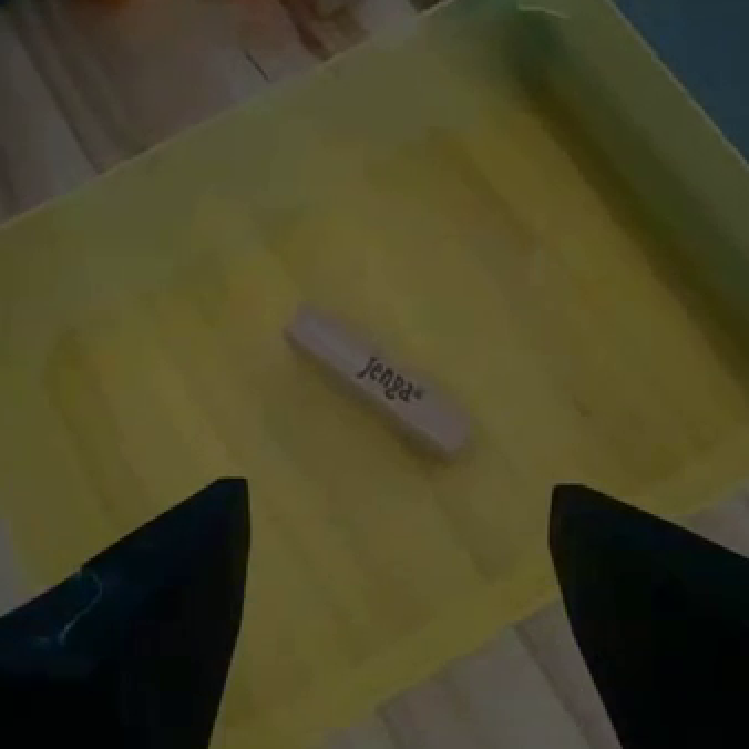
claw tip to the yellow tray at column 688, row 271 distance (cm): 21.6
